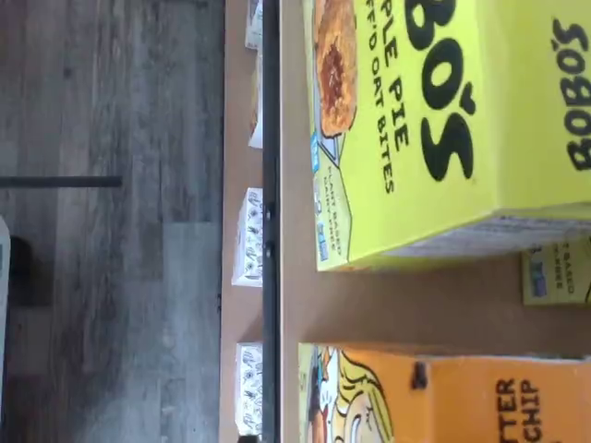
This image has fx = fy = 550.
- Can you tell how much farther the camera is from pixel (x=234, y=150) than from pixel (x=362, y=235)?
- 73.9 centimeters.
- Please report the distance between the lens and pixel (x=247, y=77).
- 97.4 centimeters.
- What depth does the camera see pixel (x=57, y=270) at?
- 92.5 centimeters.
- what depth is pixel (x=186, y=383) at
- 93.0 centimeters.
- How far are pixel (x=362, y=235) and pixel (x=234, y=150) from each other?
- 76.5 centimeters.
